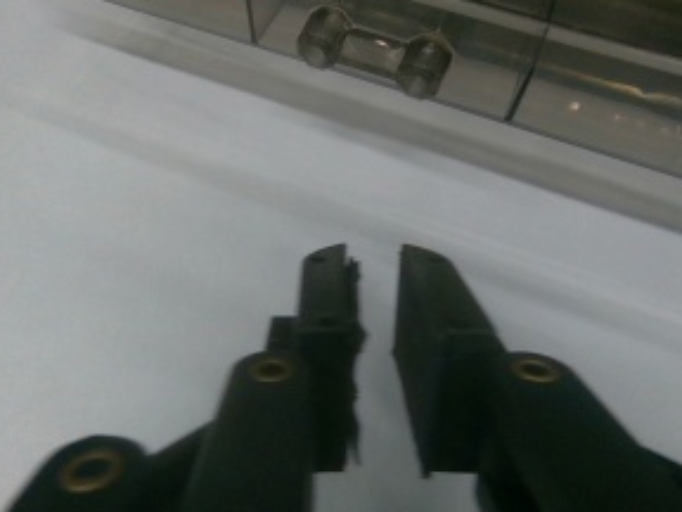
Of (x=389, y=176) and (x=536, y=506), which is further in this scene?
(x=389, y=176)

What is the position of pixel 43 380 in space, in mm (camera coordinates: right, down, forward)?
(-77, 32, 129)

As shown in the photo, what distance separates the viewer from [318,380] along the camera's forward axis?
8.0 cm

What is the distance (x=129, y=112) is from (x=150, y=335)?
82 mm

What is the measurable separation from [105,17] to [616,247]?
200 millimetres

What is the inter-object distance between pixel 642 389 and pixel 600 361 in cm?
1.2

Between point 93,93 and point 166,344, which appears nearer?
point 166,344

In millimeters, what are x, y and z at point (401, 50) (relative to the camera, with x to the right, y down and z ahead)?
(14, -47, 120)

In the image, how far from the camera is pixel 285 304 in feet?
0.468

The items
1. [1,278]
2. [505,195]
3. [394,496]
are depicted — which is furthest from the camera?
[505,195]

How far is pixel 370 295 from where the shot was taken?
145 millimetres

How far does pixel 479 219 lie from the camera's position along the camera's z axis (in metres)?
0.161

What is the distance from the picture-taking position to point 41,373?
0.130m

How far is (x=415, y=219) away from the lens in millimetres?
159

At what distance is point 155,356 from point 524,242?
111 mm

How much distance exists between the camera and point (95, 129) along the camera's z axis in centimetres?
16.9

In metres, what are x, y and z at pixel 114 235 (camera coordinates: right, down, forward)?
(-0.067, -0.006, 0.150)

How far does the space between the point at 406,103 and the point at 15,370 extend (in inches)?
5.74

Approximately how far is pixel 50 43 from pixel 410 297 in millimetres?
178

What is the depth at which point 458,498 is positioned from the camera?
0.400 feet

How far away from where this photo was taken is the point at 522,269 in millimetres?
153

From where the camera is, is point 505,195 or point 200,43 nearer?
point 505,195

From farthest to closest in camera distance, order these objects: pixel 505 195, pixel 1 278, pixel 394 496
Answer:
pixel 505 195 > pixel 1 278 > pixel 394 496
